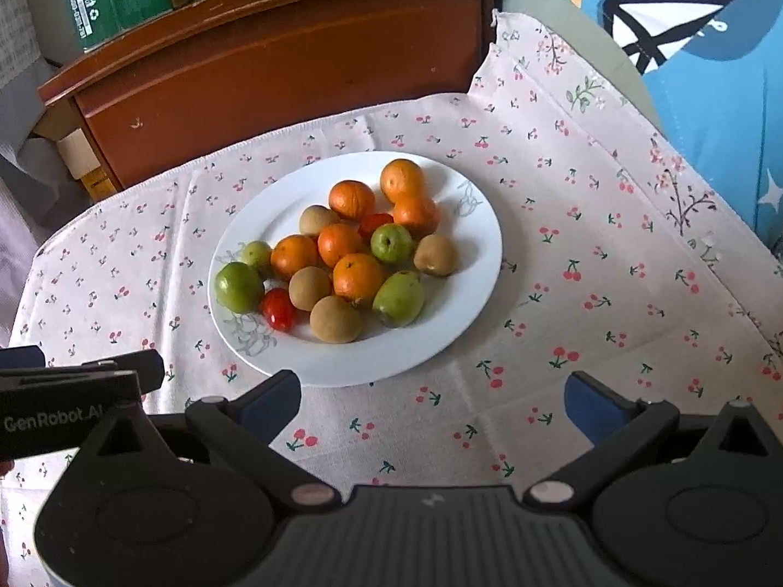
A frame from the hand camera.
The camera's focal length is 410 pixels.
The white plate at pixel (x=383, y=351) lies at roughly 0.224 m from the camera.
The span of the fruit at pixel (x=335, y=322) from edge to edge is 0.030 m.
